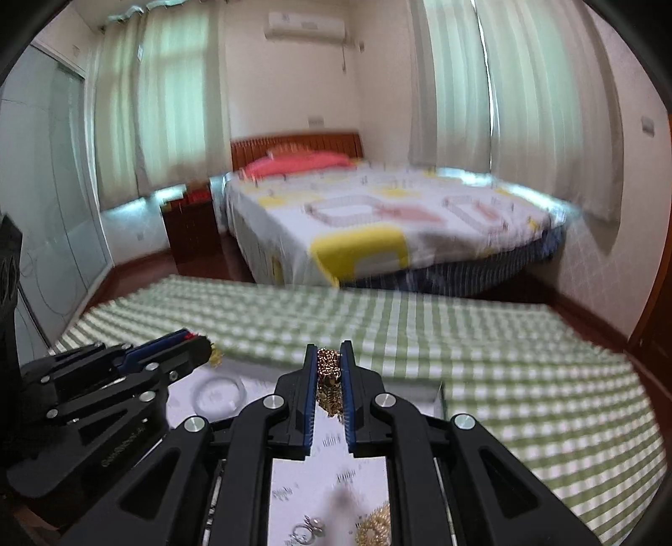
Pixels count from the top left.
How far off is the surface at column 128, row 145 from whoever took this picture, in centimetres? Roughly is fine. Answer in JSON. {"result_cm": 144}
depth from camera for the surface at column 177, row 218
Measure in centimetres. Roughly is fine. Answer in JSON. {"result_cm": 176}
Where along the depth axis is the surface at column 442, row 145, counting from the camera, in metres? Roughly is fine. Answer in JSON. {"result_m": 1.47}
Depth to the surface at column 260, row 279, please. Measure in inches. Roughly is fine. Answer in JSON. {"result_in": 40}
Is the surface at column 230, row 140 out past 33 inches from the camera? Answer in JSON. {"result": true}
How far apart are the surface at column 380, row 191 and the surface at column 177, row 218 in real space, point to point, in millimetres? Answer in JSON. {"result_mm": 1637}
